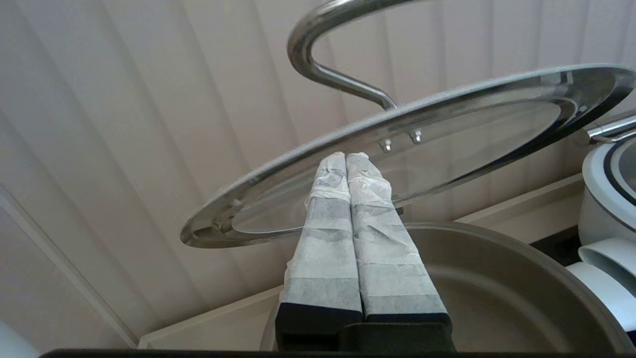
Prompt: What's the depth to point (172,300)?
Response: The camera is 20 in from point (172,300).

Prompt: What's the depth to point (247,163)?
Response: The camera is 17 in from point (247,163).

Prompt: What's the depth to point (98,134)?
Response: The camera is 15 in from point (98,134).

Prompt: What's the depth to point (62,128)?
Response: The camera is 15 in from point (62,128).

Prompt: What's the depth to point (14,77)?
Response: The camera is 13 in from point (14,77).

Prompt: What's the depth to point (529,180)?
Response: The camera is 22 in from point (529,180).

